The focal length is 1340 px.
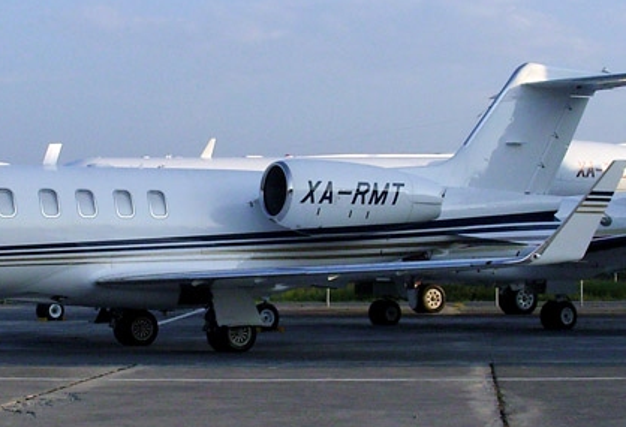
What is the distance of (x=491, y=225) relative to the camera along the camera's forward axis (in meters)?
21.6

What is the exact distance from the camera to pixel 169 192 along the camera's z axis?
19761mm

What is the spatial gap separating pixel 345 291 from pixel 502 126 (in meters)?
26.8

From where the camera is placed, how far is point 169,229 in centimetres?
1942

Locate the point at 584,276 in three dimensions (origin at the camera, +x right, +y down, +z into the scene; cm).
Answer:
(544, 127, 2743)

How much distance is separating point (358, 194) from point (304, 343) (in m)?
2.69

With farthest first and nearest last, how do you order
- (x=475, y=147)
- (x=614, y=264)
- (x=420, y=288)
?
(x=420, y=288)
(x=614, y=264)
(x=475, y=147)

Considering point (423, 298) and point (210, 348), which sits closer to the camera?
point (210, 348)

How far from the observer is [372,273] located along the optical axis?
17875mm

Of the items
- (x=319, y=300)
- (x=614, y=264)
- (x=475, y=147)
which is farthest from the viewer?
(x=319, y=300)

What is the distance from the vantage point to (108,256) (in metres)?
18.8

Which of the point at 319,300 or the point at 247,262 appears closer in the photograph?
the point at 247,262

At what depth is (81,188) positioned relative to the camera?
1890 centimetres

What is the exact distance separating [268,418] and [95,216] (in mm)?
8494

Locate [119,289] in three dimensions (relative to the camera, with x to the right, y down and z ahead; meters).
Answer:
(-2.76, 1.09, 18.83)

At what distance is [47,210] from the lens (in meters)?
18.4

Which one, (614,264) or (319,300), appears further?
(319,300)

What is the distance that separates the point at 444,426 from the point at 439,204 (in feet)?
35.7

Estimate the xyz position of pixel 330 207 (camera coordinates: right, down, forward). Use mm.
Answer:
(250, -87, 20093)

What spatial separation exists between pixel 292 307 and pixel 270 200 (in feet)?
65.8

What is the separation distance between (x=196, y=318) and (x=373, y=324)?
4818 millimetres

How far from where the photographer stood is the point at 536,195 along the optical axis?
22.3 m

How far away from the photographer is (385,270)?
1783 cm
